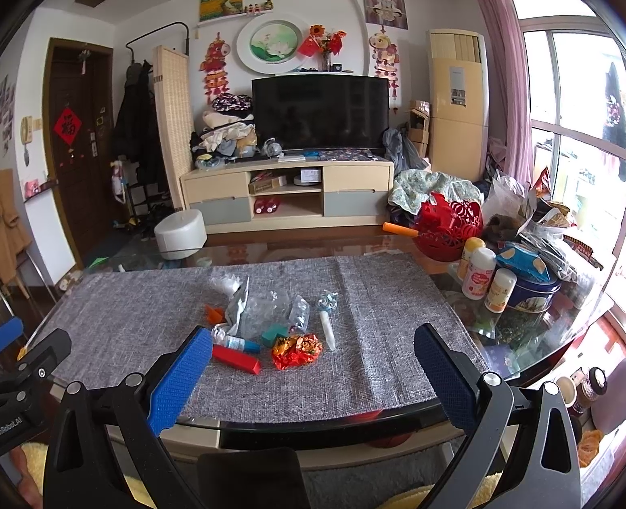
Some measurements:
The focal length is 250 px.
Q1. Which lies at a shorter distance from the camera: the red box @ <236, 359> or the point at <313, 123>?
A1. The red box @ <236, 359> is closest.

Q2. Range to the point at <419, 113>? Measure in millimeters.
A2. Maybe 1558 mm.

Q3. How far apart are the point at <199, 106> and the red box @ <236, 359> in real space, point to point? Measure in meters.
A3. That's roughly 2.175 m.

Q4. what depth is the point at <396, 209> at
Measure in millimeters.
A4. Roughly 1604 mm.

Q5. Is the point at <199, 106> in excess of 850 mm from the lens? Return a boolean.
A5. True

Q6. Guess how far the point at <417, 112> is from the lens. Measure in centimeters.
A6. 156.1 cm from the camera.

